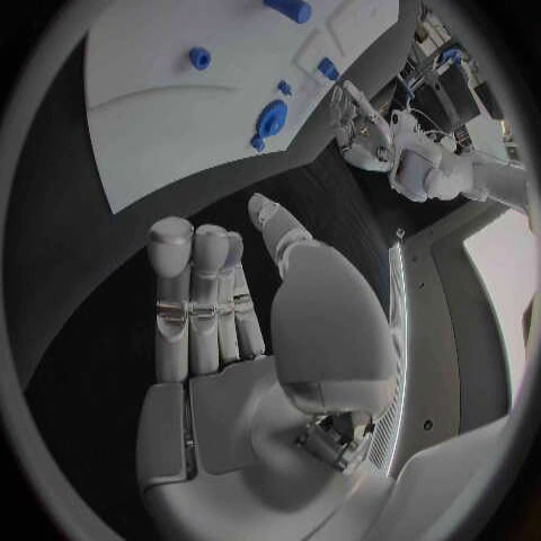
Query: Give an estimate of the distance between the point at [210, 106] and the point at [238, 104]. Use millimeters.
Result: Around 41 millimeters
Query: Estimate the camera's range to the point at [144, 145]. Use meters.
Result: Around 0.100 meters
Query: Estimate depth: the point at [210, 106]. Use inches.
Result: Around 4.8 inches
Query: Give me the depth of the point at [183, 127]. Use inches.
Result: Around 4.7 inches
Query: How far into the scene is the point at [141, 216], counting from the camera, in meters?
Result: Around 0.177 meters
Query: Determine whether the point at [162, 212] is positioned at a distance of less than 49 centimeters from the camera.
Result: Yes
